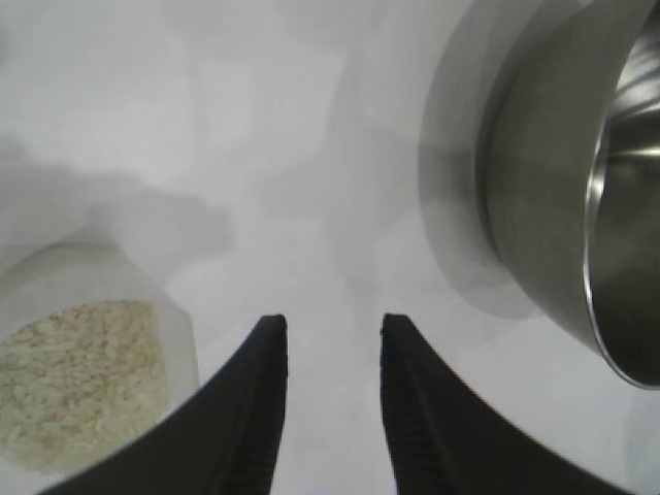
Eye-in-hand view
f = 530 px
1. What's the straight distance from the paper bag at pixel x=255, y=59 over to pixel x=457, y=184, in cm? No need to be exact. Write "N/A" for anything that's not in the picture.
N/A
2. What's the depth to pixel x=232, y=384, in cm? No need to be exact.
9 cm
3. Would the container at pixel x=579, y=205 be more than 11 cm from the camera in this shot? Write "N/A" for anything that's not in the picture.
yes
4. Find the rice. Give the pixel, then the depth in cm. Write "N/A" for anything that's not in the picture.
x=72, y=376, 17 cm
